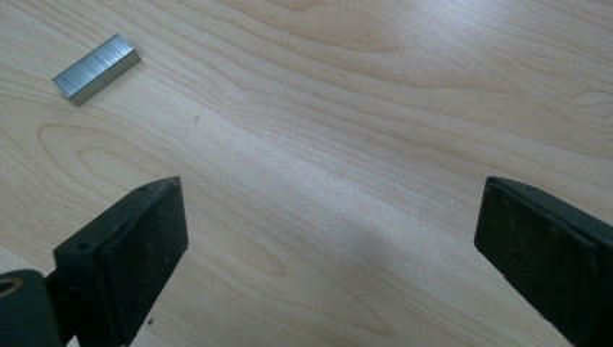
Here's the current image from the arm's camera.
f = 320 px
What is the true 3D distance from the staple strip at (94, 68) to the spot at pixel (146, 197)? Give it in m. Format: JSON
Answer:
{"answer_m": 0.10}
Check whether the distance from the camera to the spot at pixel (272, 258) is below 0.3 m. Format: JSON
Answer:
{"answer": true}
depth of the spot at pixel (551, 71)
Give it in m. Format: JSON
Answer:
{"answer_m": 0.17}
